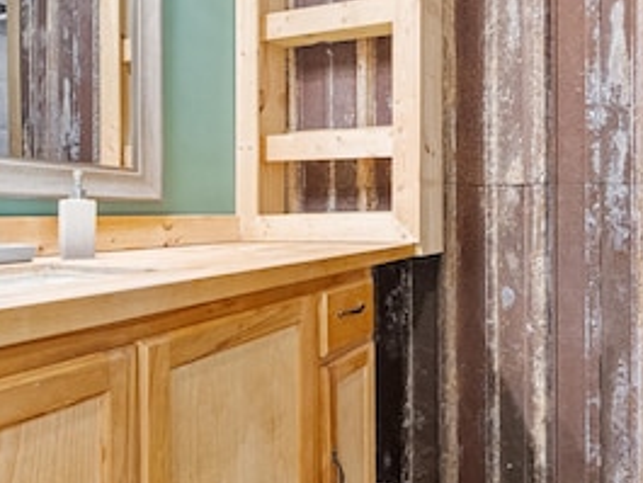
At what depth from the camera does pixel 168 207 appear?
177 cm

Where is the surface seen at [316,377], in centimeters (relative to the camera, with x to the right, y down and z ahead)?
(0, 29, 127)

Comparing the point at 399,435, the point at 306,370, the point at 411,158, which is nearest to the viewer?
the point at 306,370

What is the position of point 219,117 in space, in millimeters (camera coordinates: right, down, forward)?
(-317, -416, 1942)

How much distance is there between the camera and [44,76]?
1.41 metres

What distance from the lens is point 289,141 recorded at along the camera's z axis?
1953 millimetres

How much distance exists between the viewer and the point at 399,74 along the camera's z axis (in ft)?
5.68

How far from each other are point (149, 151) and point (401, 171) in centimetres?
73

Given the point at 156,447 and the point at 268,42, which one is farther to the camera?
the point at 268,42

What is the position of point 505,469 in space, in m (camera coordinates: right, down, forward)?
(0.62, 0.75, 1.86)

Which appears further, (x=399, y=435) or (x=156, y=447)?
(x=399, y=435)

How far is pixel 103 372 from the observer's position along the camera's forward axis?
80 centimetres

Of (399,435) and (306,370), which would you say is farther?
(399,435)

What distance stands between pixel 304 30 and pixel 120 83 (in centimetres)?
63

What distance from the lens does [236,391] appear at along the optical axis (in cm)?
104

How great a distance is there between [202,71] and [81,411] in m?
1.33

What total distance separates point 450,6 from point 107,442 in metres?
1.67

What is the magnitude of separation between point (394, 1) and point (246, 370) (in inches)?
48.8

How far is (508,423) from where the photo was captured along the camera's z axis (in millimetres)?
1845

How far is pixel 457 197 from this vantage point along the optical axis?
1.89 m

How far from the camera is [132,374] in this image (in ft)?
2.74

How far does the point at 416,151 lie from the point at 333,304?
2.09 ft

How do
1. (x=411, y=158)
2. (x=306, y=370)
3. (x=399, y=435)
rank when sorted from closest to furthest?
1. (x=306, y=370)
2. (x=411, y=158)
3. (x=399, y=435)
